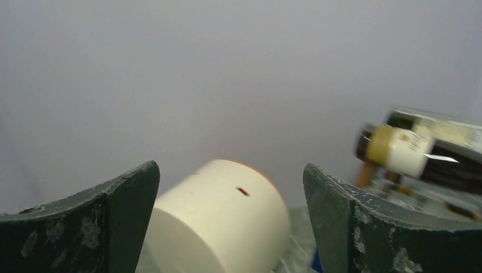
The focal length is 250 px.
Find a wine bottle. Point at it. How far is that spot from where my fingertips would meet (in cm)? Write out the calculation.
Where the fingertips would meet: at (230, 166), depth ≈ 14.9 cm
Wine bottle: at (417, 156), depth ≈ 38.0 cm
Forward = object depth - fingertip depth = 38.0 - 14.9 = 23.1 cm
Right of the fingertips ≈ 28.3 cm
Down from the fingertips ≈ 1.1 cm
Straight-line distance = sqrt(forward^2 + right^2 + down^2) = sqrt(23.1^2 + 28.3^2 + 1.1^2) = 36.5 cm
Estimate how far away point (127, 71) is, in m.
0.517
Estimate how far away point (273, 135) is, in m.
0.636
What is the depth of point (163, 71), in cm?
53.2
